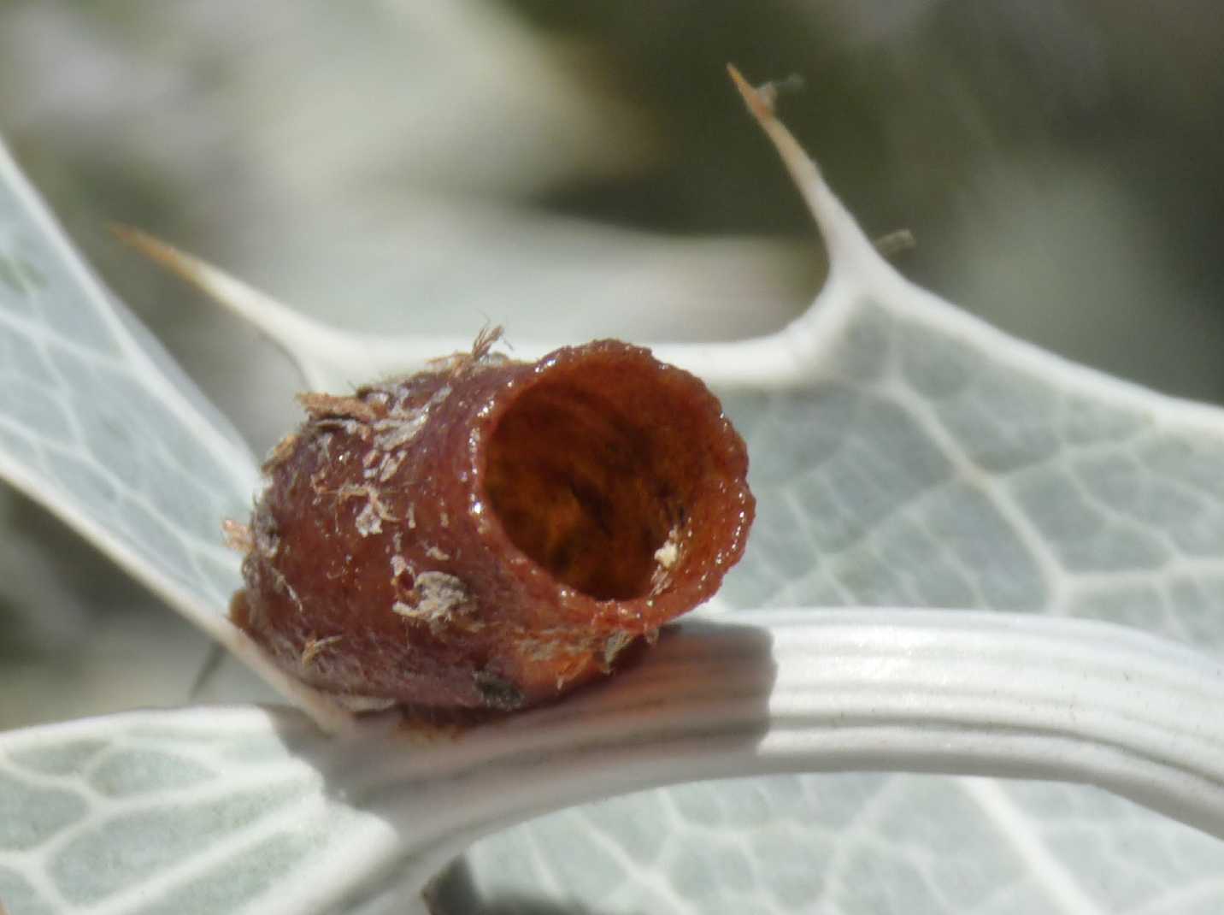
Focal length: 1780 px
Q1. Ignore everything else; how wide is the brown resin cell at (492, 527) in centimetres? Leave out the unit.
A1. 0.7

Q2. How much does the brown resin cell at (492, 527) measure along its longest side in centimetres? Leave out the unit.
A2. 1.0

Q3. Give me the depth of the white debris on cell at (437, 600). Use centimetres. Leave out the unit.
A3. 3.4

